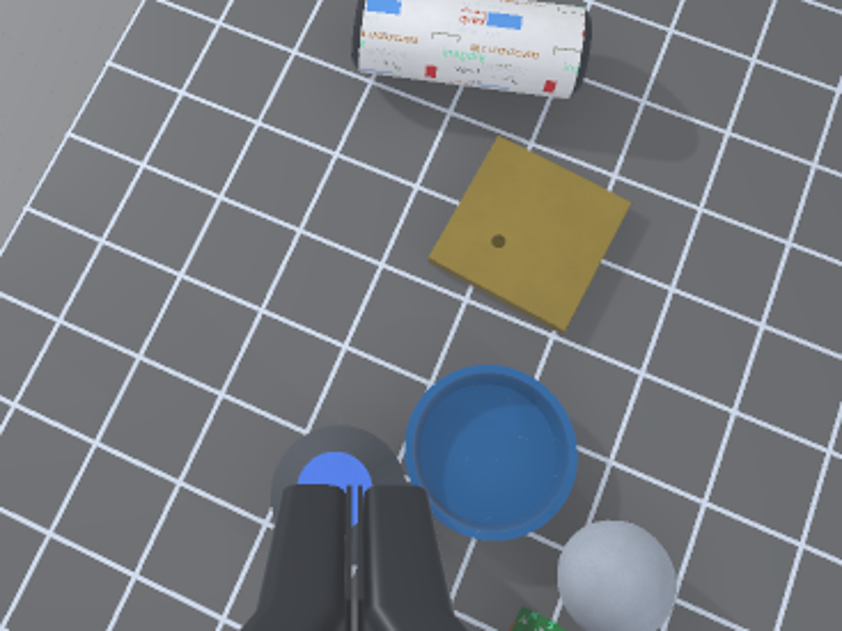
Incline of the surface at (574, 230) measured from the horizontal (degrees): 0
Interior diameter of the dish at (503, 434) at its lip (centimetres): 8.2
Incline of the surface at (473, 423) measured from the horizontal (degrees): 0
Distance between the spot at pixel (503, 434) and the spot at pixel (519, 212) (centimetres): 12.6
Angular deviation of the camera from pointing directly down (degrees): 13
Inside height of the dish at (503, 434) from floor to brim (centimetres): 1.4
